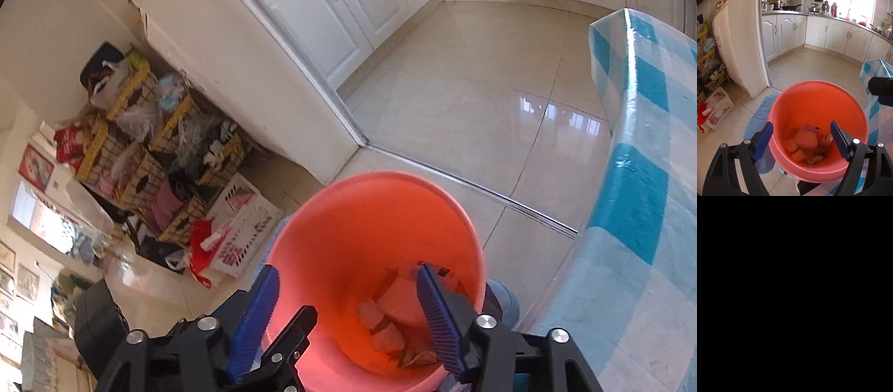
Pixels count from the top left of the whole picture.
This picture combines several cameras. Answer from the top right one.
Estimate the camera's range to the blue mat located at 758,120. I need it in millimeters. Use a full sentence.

Seen from the camera, the blue mat located at 758,120 lies at a depth of 192 millimeters.

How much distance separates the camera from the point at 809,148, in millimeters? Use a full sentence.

Looking through the camera, the point at 809,148 is about 304 millimeters away.

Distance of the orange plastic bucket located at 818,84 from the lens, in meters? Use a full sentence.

The orange plastic bucket located at 818,84 lies at roughly 0.232 meters from the camera.

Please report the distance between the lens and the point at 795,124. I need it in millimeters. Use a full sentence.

In camera coordinates, the point at 795,124 has a depth of 361 millimeters.

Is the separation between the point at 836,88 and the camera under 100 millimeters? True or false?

false

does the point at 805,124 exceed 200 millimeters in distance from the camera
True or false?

true

